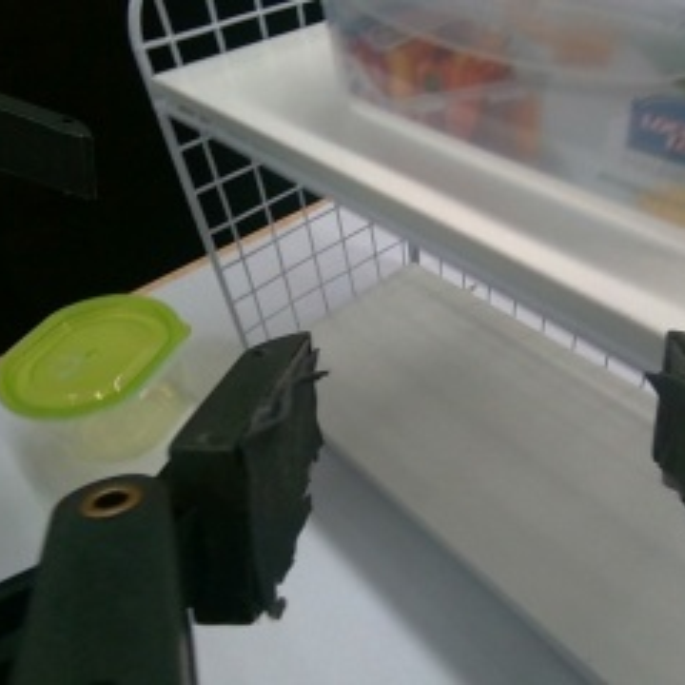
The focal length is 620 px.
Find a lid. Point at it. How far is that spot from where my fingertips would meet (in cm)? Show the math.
Where the fingertips would meet: at (484, 378), depth ≈ 11.2 cm
Lid: at (98, 349), depth ≈ 37.2 cm
Ahead = object depth - fingertip depth = 37.2 - 11.2 = 26.0 cm
Right of the fingertips ≈ -21.2 cm
Down from the fingertips ≈ -0.2 cm
Straight-line distance = √(ahead² + right² + down²) = √(26.0² + (-21.2)² + (-0.2)²) = 33.5 cm
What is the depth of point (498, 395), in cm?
38.5
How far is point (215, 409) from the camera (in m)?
0.079
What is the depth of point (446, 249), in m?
0.183
